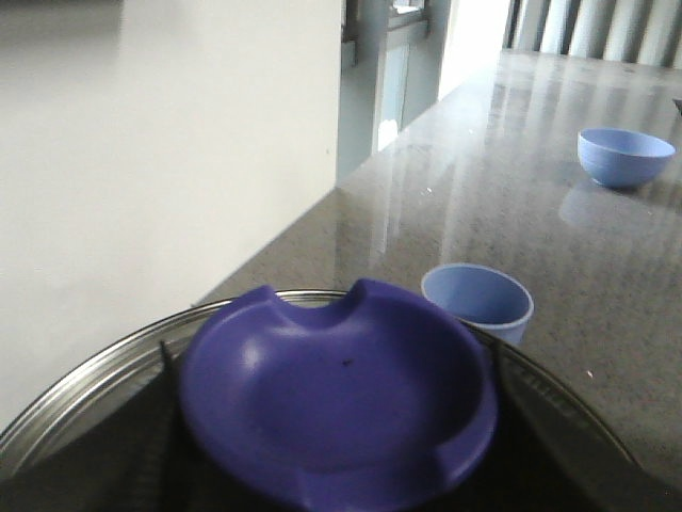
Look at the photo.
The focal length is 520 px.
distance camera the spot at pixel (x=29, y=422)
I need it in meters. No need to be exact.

About 0.16 meters from the camera.

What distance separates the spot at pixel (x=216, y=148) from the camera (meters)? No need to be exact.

About 0.51 meters.

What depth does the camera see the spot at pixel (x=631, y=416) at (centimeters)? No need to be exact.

I'd estimate 44 centimeters.

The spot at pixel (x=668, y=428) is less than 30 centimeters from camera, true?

no

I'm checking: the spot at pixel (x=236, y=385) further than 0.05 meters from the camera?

yes

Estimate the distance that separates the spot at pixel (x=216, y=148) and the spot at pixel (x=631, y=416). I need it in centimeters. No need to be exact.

About 44 centimeters, straight-line.

